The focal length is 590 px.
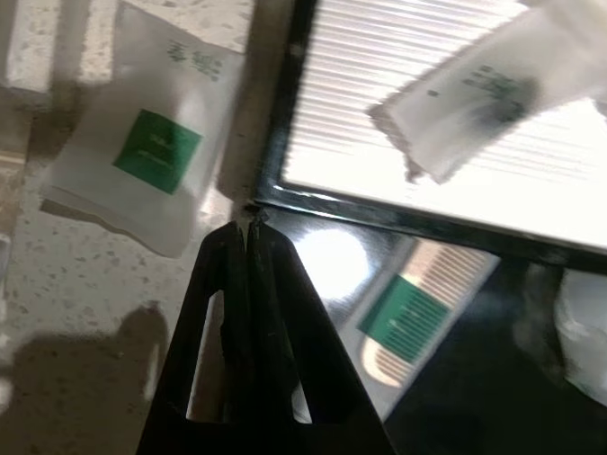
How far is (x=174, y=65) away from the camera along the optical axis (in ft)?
0.772

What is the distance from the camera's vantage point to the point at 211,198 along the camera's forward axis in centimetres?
26.3

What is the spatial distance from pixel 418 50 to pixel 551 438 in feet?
0.585

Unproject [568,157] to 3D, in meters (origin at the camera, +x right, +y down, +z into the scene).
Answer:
(0.087, -0.023, 0.217)

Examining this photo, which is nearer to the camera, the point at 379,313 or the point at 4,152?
the point at 379,313

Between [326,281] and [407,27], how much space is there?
105 mm

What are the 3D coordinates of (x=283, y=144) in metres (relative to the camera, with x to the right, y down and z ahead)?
(-0.008, -0.028, 0.204)

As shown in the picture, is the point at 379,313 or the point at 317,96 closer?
the point at 317,96

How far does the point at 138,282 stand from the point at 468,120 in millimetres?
151

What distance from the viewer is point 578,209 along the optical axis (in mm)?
218

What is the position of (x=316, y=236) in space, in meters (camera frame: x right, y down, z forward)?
(0.005, 0.004, 0.257)

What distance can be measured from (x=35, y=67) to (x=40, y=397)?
0.146 meters

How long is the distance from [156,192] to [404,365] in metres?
0.129

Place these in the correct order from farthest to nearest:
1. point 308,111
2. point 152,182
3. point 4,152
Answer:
point 4,152 → point 152,182 → point 308,111

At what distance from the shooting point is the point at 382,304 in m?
0.257

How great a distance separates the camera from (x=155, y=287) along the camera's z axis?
25.8cm

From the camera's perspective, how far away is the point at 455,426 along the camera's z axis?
26.5 cm

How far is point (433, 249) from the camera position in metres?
0.258

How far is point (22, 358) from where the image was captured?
0.812ft

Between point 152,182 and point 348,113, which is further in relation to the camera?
point 152,182

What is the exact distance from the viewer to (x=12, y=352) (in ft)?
0.809

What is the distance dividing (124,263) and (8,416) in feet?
0.297

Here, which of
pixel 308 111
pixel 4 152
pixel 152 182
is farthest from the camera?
pixel 4 152
